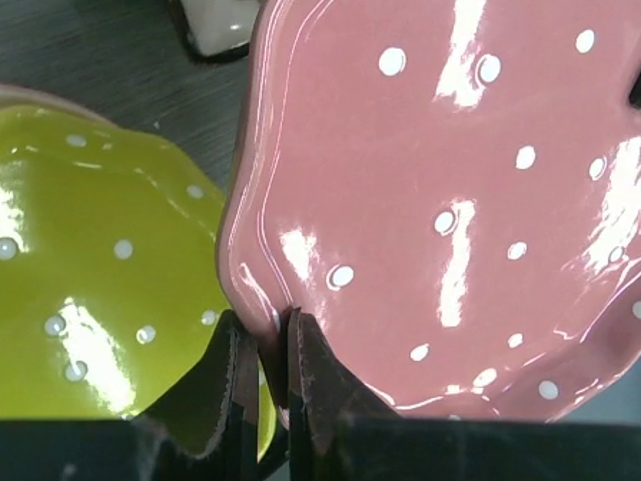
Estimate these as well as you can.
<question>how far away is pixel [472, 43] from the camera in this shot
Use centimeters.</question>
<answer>14.4 centimeters</answer>
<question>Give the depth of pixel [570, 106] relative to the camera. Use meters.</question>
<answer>0.168 meters</answer>
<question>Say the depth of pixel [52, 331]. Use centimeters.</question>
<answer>20.2 centimeters</answer>
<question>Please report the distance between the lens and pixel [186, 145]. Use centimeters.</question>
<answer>28.2 centimeters</answer>
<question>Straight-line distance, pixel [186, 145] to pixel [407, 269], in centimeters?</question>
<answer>16.0 centimeters</answer>
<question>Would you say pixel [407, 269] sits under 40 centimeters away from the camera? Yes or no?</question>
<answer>yes</answer>
